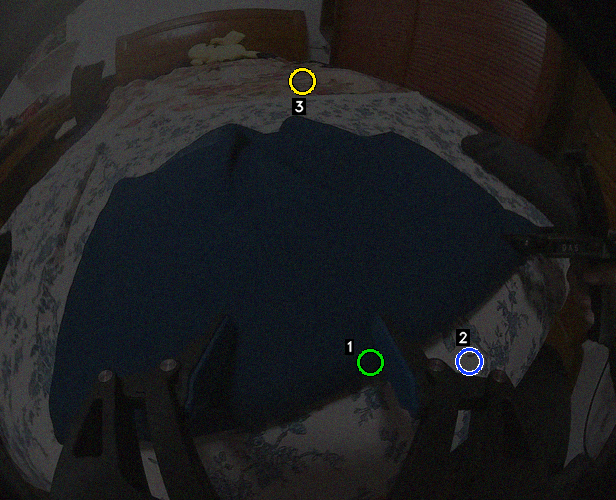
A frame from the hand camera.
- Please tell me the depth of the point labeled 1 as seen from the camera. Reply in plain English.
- Roughly 11.6 cm.
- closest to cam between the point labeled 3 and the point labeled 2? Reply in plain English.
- The point labeled 2 is in front.
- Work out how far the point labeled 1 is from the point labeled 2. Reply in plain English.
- 8.8 cm
